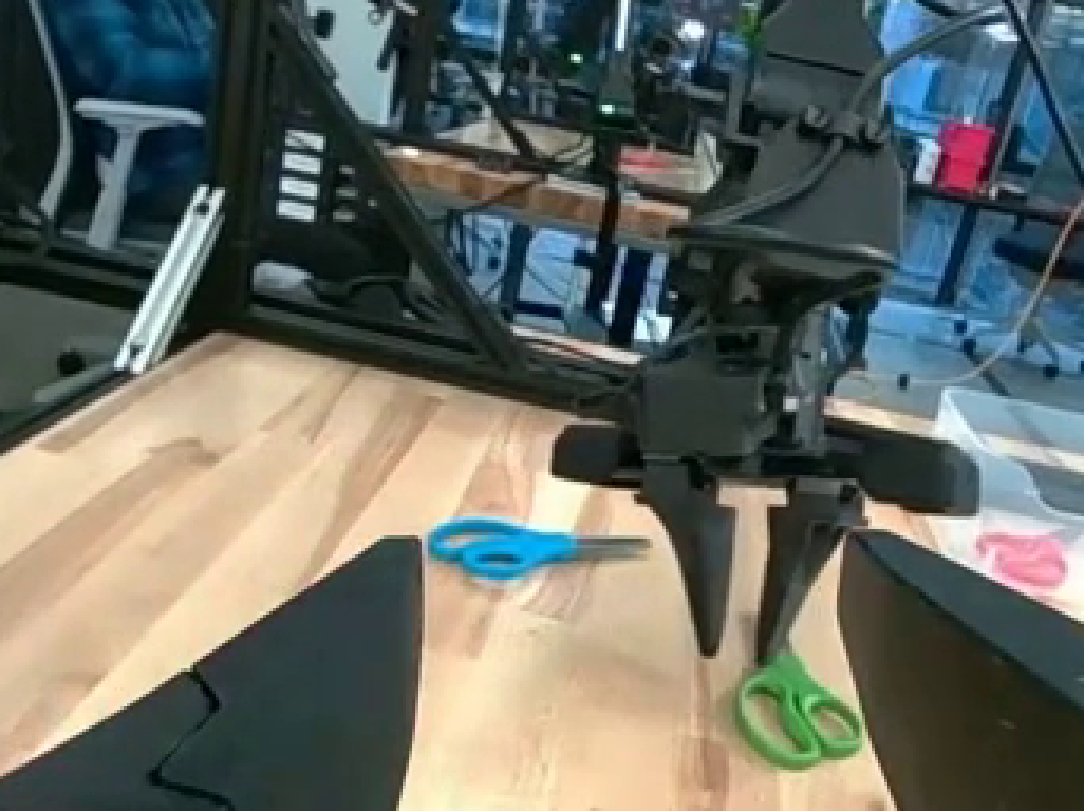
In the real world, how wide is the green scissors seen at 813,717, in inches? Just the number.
2.0
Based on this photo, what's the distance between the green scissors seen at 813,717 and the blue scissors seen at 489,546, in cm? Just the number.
18.1
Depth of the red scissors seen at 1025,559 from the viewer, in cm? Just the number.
62.1
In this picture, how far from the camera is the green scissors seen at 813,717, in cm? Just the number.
46.0
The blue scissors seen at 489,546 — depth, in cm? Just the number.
53.8
